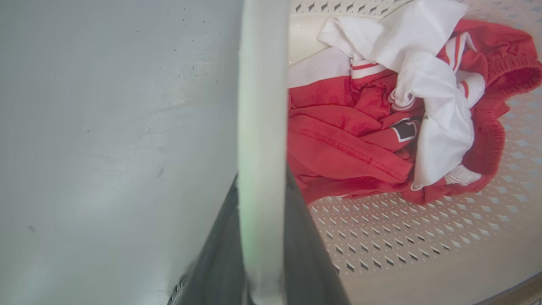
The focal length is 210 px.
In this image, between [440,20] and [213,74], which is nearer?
[440,20]

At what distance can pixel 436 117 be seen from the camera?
185 millimetres

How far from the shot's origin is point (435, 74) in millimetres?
177

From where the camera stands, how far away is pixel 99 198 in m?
0.283

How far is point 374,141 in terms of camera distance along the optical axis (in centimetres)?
20.2

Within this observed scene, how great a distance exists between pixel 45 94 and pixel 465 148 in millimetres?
469

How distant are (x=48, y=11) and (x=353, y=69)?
335mm

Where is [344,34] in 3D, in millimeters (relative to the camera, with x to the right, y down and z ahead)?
(75, -111, 204)

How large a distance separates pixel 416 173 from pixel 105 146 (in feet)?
1.211

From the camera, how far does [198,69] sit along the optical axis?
255 millimetres

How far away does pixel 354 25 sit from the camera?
0.199 meters

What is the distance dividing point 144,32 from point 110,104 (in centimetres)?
9.8

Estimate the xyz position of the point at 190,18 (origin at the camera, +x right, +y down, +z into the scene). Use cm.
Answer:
(-9.0, -14.7, 23.4)

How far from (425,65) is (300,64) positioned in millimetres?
114

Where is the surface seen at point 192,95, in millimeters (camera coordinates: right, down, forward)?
(-99, -66, 265)

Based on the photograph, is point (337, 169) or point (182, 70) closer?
point (337, 169)

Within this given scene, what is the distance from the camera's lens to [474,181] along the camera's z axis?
0.213 meters

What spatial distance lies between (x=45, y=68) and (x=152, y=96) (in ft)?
0.400

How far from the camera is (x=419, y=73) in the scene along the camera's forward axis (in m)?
0.177

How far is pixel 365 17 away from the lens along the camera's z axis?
0.199 m

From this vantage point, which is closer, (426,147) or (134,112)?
(426,147)
